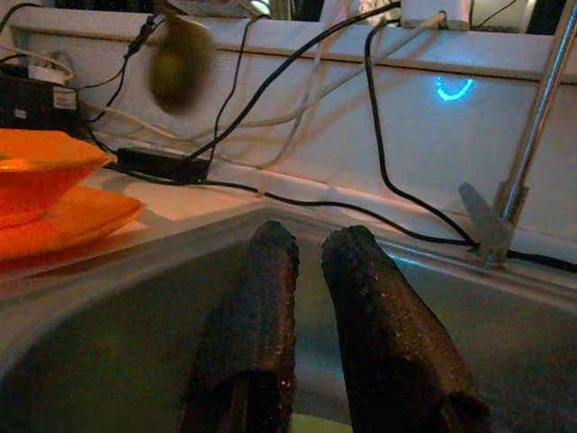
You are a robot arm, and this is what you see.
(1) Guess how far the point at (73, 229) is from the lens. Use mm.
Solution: 274 mm
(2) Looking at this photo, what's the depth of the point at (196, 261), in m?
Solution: 0.320 m
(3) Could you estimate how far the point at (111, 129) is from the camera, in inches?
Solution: 25.8 in
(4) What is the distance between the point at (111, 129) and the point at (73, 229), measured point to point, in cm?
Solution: 44.3 cm
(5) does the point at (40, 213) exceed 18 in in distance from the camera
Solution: No
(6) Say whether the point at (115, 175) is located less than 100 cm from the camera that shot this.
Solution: Yes
